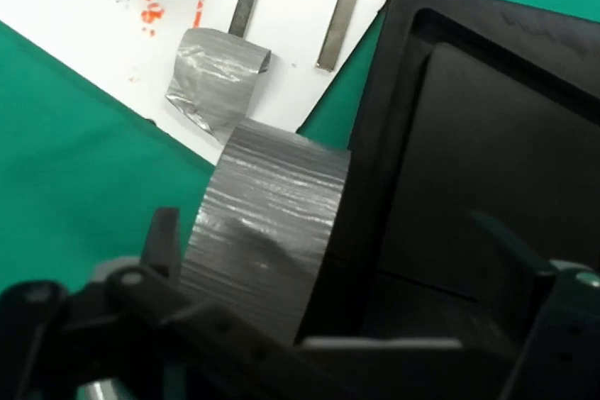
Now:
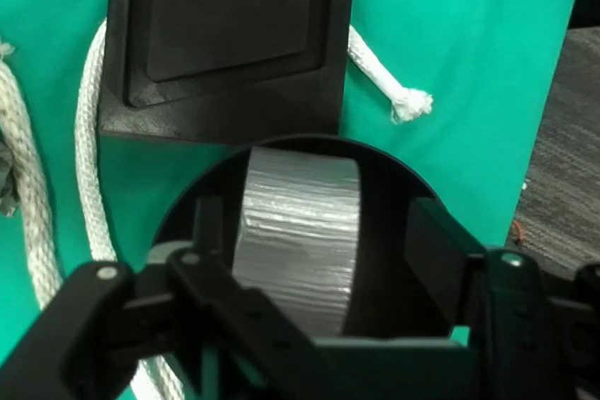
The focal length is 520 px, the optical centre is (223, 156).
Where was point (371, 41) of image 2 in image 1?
out of view
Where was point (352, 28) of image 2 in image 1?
out of view
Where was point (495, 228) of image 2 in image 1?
out of view
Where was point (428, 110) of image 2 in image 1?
out of view
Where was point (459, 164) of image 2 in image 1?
out of view
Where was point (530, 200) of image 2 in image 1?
out of view
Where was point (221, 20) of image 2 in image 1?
out of view
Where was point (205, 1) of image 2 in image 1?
out of view
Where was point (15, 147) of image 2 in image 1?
out of view
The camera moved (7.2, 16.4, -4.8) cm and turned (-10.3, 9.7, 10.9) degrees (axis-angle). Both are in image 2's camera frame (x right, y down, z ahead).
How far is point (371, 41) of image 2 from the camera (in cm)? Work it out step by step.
Match in image 1: out of view, so can't triangulate
Depth ≈ 35.1 cm
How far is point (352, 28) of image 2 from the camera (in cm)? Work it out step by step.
Match in image 1: out of view, so can't triangulate
Depth ≈ 34.0 cm
